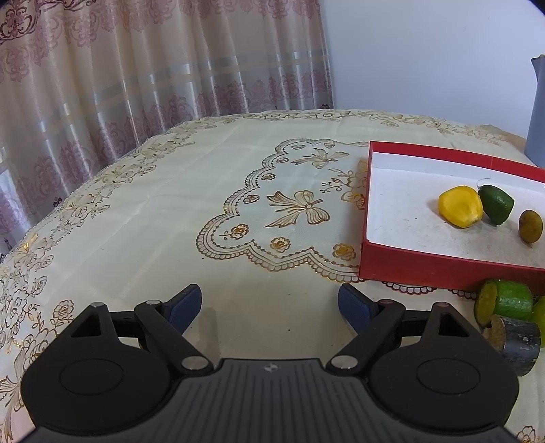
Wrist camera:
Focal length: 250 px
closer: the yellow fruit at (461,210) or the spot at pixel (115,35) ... The yellow fruit at (461,210).
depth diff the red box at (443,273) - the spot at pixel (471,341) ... 8.1 centimetres.
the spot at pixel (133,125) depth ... 66.6 centimetres.
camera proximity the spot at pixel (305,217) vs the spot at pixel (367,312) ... The spot at pixel (367,312).
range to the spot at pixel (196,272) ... 20.0 centimetres.
